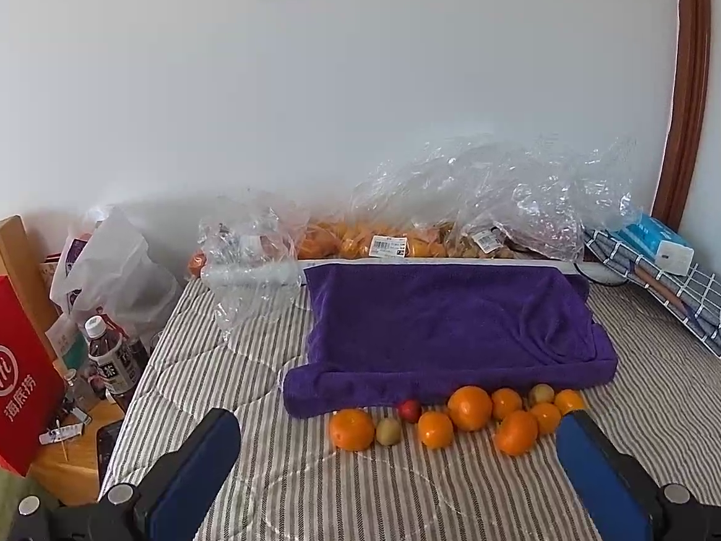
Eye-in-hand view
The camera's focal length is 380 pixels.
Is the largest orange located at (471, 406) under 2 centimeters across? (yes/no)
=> No
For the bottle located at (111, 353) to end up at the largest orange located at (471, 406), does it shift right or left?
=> Right
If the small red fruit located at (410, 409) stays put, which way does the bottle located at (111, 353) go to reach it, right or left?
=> Right
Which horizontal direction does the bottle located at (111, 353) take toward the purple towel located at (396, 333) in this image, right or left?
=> Right
